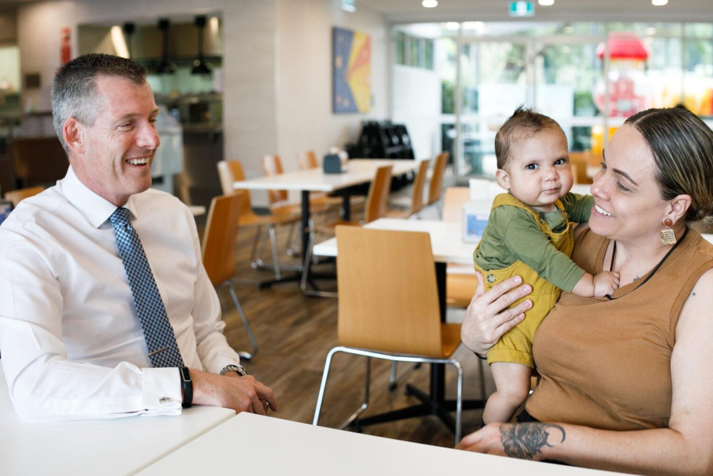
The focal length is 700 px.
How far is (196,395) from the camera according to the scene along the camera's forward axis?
1378mm

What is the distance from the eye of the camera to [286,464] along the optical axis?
1095 millimetres

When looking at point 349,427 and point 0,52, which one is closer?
point 349,427

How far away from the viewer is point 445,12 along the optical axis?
41.4ft

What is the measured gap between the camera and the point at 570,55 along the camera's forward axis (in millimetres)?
12516

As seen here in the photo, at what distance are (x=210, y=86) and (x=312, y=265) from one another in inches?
236

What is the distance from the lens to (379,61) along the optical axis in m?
13.0

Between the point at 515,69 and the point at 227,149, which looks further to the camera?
the point at 515,69

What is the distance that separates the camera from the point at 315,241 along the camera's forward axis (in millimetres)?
7057

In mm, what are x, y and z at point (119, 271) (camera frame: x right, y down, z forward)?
(-559, 80, 1656)

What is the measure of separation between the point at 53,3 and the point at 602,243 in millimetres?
10968

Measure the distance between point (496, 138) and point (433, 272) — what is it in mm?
762

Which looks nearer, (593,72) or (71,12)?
(71,12)

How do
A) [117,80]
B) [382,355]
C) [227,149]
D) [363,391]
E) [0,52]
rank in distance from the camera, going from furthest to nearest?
1. [0,52]
2. [227,149]
3. [363,391]
4. [382,355]
5. [117,80]

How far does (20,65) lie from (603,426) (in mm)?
11712

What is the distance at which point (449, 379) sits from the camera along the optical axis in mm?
3744

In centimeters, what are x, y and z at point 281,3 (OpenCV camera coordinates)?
(-101, -316, 943)

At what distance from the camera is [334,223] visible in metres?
5.41

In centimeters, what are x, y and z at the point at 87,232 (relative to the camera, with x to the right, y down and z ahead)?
(-62, -1, 163)

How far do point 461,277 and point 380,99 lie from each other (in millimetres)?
10002

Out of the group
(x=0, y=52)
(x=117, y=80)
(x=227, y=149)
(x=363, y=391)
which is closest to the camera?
(x=117, y=80)

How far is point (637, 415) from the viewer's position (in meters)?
1.36

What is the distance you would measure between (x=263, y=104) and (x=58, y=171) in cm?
290
